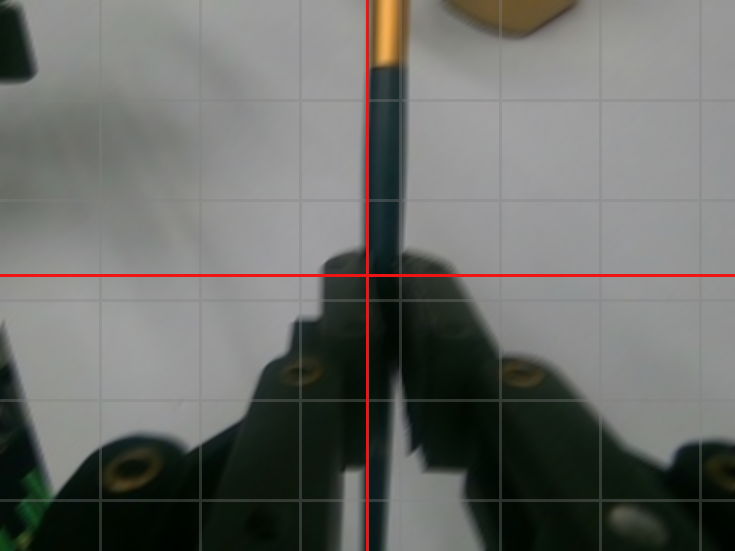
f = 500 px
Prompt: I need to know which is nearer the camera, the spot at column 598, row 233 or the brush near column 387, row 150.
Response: The brush near column 387, row 150

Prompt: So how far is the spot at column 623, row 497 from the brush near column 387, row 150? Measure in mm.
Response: Around 58 millimetres

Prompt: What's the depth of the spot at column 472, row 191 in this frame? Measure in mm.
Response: Around 222 millimetres

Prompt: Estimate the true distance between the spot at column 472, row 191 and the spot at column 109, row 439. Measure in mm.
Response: Around 178 millimetres

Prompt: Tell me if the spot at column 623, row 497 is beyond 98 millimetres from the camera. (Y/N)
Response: N

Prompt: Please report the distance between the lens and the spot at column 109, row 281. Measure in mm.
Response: Around 219 millimetres

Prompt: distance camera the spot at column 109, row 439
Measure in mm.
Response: Around 182 millimetres

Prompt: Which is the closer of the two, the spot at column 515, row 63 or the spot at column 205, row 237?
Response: The spot at column 205, row 237

